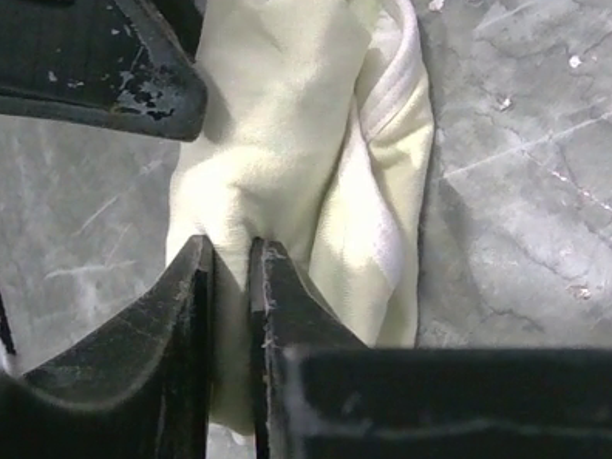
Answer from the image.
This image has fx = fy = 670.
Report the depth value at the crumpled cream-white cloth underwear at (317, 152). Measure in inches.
around 5.7in
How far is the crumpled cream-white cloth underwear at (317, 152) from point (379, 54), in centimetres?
around 2.9cm
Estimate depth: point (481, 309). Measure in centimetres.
around 14.0cm
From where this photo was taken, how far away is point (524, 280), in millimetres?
around 135mm
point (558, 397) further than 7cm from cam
no
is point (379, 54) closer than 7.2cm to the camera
no
